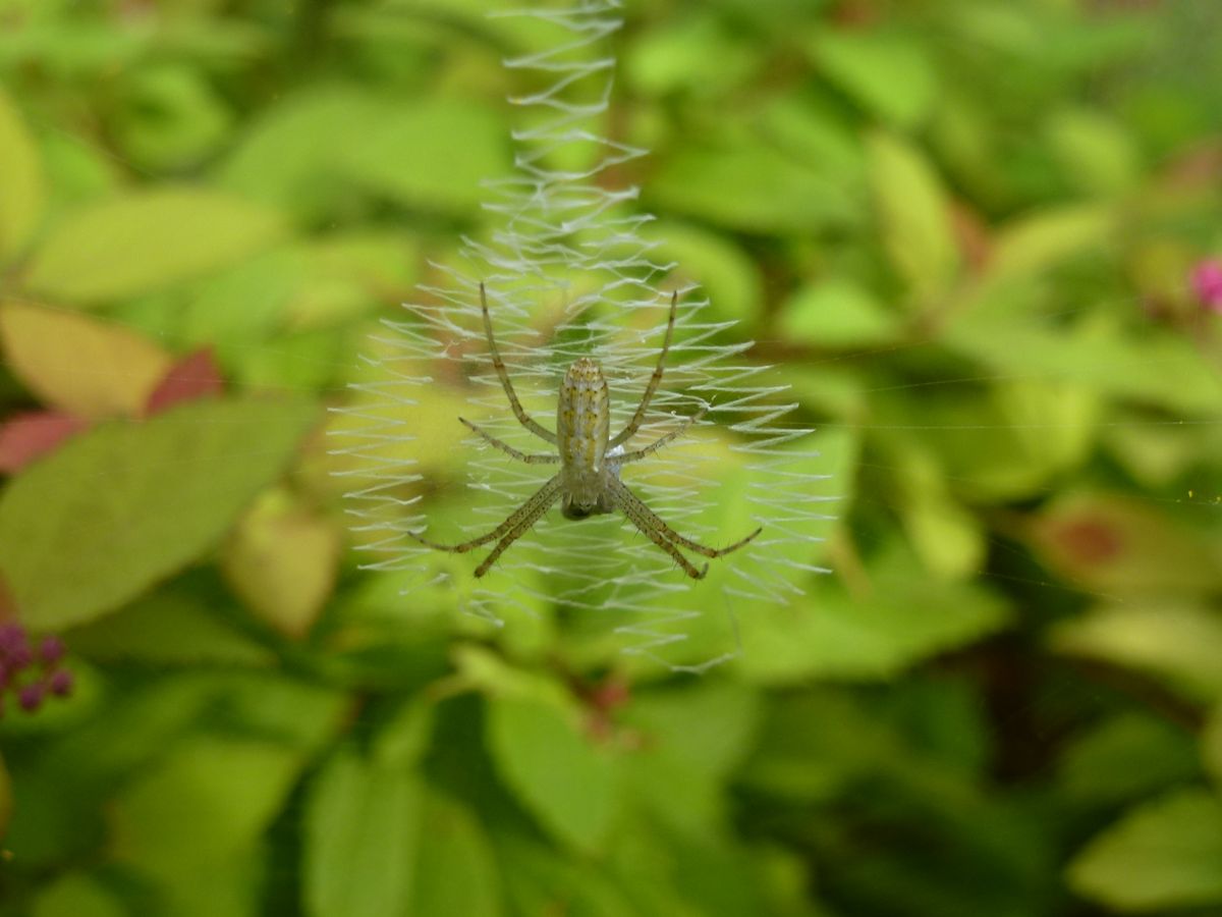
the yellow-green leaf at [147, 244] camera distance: 142 mm.
